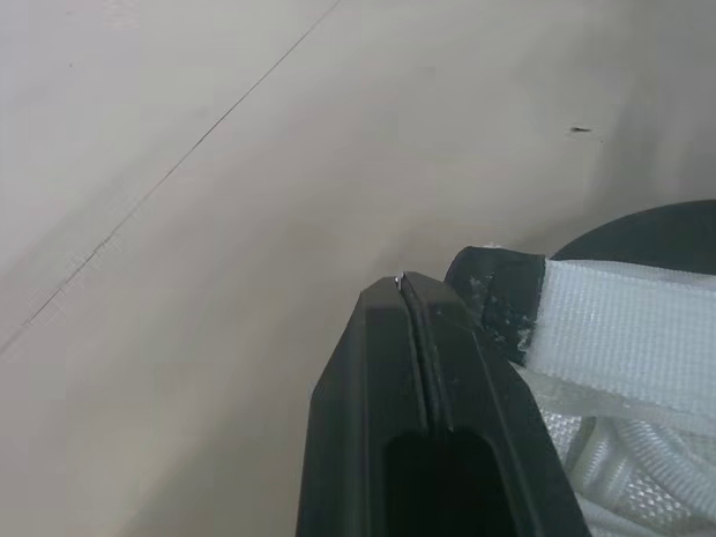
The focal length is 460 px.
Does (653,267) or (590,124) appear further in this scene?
(590,124)

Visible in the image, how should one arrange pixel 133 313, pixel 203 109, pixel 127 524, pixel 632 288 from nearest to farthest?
pixel 632 288 → pixel 127 524 → pixel 133 313 → pixel 203 109

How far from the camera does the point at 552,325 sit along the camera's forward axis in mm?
85

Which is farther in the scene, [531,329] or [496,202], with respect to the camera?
[496,202]

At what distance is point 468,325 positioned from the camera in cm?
7.1

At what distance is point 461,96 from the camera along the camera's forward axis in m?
0.215

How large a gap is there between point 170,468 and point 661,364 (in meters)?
0.122

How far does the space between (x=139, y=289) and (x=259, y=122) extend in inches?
3.90

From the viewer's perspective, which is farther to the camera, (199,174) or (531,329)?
(199,174)

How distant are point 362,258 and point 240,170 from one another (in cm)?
7.6

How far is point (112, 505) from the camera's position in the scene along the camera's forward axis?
0.122 m

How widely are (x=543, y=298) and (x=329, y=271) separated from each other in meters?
0.088

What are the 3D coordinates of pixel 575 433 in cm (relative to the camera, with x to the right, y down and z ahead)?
(4.3, 3.3, 8.9)

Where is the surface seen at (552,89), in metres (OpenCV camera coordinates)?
(0.091, -0.083, 0.210)

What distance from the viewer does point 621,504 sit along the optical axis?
8.3cm

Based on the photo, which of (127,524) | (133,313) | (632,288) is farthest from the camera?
(133,313)

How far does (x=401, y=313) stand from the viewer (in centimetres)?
7.4

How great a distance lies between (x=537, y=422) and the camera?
6.1 cm

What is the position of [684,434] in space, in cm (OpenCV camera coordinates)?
(5.9, 3.0, 8.0)

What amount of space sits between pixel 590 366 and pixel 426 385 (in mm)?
41

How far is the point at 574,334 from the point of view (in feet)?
0.278

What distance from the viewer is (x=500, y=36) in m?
0.236

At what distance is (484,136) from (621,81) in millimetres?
75
